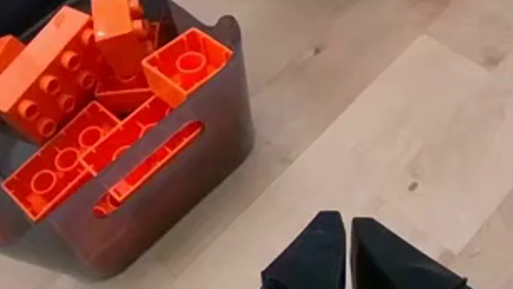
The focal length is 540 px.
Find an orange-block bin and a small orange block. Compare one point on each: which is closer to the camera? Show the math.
Orange-block bin: at (189, 60), depth ~ 25.0 cm
Small orange block: at (55, 172), depth ~ 27.8 cm
Compare the depths: 25.0 < 27.8
Closer: orange-block bin
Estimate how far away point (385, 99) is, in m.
0.299
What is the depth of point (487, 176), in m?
0.268
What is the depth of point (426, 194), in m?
0.269
